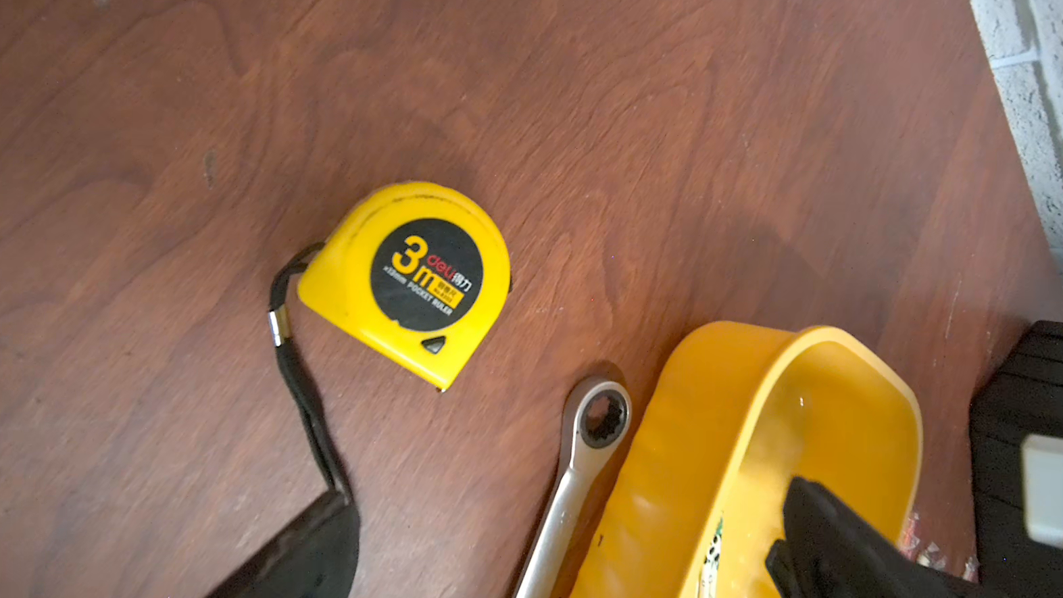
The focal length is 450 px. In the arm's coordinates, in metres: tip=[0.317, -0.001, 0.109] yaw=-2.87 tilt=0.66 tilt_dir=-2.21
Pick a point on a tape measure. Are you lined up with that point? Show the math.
Tape measure: pixel (407, 276)
Spot straight below the gripper: (470, 377)
Error right in the picture ≈ -0.019 m
Error up in the picture ≈ 0.035 m
Picture right, in the arm's axes = (cos(yaw), sin(yaw)) = (cos(-2.87), sin(-2.87)) = (-0.963, -0.268)
Picture up, in the arm's axes = (-sin(yaw), cos(yaw)) = (0.268, -0.963)
Move = error right · picture right + error up · picture up = -0.019 · (-0.963, -0.268) + 0.035 · (0.268, -0.963) = (0.028, -0.029) m
Goal = tip + move = (0.317, -0.001) + (0.028, -0.029) = (0.345, -0.030) m
Length of the move = √(0.028² + (-0.029)²) = 0.040 m
Lined up (within 0.02 m)? 0.040 ≥ 0.02, so no
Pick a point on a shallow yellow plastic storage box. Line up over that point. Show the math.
Shallow yellow plastic storage box: pixel (728, 417)
Spot straight below the gripper: (470, 377)
Error right in the picture ≈ 0.088 m
Error up in the picture ≈ -0.020 m
Picture right, in the arm's axes = (cos(yaw), sin(yaw)) = (cos(-2.87), sin(-2.87)) = (-0.963, -0.268)
Picture up, in the arm's axes = (-sin(yaw), cos(yaw)) = (0.268, -0.963)
Move = error right · picture right + error up · picture up = 0.088 · (-0.963, -0.268) + (-0.020) · (0.268, -0.963) = (-0.090, -0.004) m
Goal = tip + move = (0.317, -0.001) + (-0.090, -0.004) = (0.227, -0.005) m
Length of the move = √((-0.090)² + (-0.004)²) = 0.090 m
Already lined up (within 0.02 m)? 0.090 ≥ 0.02, so no
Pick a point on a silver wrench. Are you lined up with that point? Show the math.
Silver wrench: pixel (597, 411)
Spot straight below the gripper: (470, 377)
Error right in the picture ≈ 0.068 m
Error up in the picture ≈ -0.036 m
Picture right, in the arm's axes = (cos(yaw), sin(yaw)) = (cos(-2.87), sin(-2.87)) = (-0.963, -0.268)
Picture up, in the arm's axes = (-sin(yaw), cos(yaw)) = (0.268, -0.963)
Move = error right · picture right + error up · picture up = 0.068 · (-0.963, -0.268) + (-0.036) · (0.268, -0.963) = (-0.075, 0.016) m
Goal = tip + move = (0.317, -0.001) + (-0.075, 0.016) = (0.242, 0.015) m
Length of the move = √((-0.075)² + 0.016²) = 0.077 m
Lined up (within 0.02 m)? 0.077 ≥ 0.02, so no
